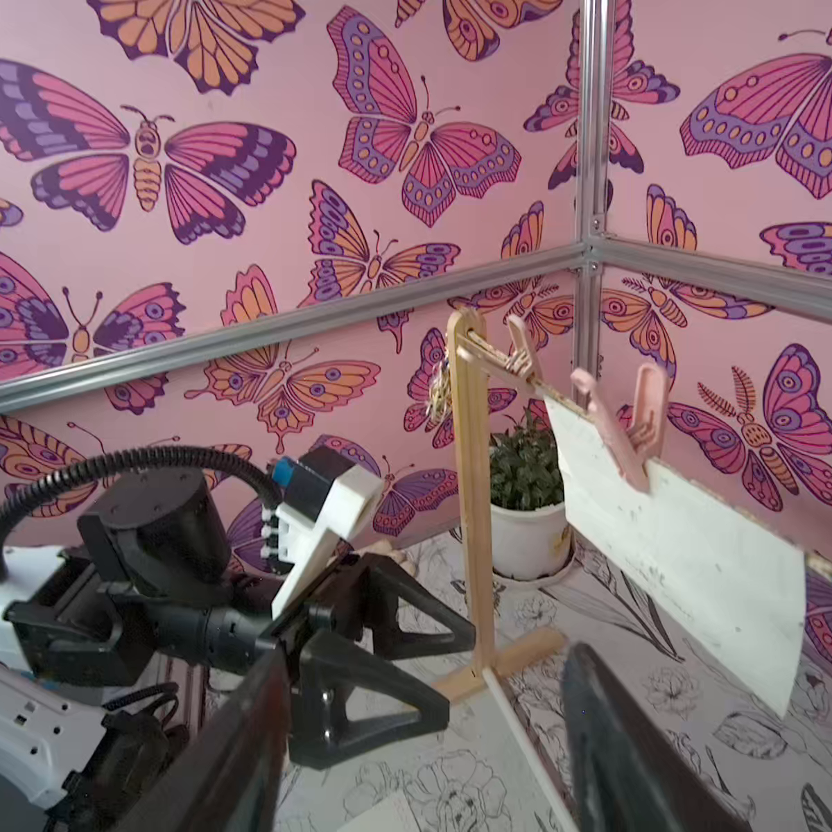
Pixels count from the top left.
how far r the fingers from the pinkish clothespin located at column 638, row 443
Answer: approx 149 millimetres
